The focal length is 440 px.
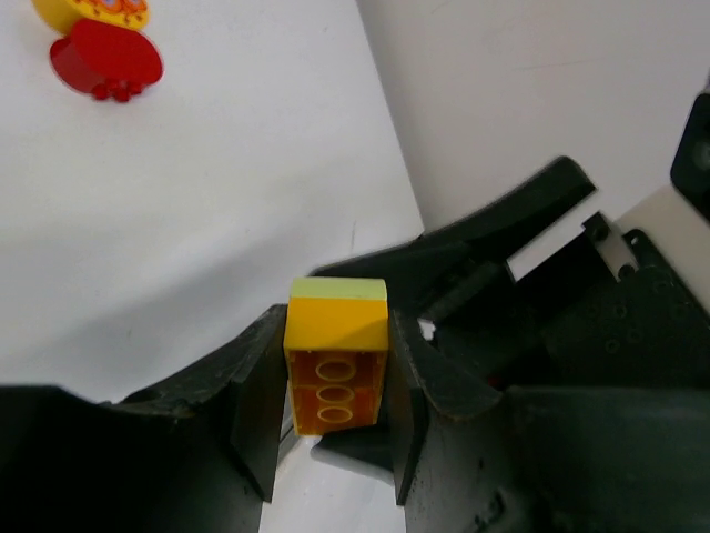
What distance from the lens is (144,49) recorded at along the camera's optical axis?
1.007ft

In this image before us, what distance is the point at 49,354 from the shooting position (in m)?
0.259

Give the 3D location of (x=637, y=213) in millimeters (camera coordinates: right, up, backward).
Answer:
(112, 23, -171)

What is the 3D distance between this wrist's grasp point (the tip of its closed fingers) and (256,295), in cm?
27.4

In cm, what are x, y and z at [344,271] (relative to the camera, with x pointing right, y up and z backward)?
(-0.4, 0.0, -18.3)

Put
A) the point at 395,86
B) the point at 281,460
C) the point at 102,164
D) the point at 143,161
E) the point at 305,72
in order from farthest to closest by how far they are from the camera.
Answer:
the point at 395,86 > the point at 305,72 > the point at 281,460 > the point at 143,161 > the point at 102,164

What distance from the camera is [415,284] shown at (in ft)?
0.635

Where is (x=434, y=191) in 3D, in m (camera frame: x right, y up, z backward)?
(0.142, 0.142, -0.783)

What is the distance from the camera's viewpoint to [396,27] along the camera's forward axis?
2.301ft

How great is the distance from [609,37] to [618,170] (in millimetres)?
180

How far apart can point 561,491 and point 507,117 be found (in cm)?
72.9

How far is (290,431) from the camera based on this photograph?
1.391 ft

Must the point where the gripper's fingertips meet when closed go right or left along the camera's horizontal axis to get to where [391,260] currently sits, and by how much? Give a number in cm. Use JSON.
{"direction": "right", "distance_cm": 2.1}

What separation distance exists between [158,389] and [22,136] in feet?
0.885

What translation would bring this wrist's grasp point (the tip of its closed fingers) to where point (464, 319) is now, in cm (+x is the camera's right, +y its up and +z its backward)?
(5.8, -0.6, -5.7)

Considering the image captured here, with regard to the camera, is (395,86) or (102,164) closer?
(102,164)

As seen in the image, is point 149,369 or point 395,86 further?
point 395,86

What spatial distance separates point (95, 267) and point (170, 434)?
0.281 m

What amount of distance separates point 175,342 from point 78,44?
0.209 metres

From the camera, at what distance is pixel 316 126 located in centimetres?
53.1

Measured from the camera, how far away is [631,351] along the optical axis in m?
0.146

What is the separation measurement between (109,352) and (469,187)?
61.7 centimetres

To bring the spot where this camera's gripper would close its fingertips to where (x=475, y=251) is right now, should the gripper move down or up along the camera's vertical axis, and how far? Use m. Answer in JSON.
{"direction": "up", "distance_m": 0.025}

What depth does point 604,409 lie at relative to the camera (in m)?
0.032

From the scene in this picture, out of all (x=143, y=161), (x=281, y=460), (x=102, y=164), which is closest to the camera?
(x=102, y=164)

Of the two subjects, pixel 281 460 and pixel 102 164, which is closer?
pixel 102 164

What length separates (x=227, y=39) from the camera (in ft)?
1.388
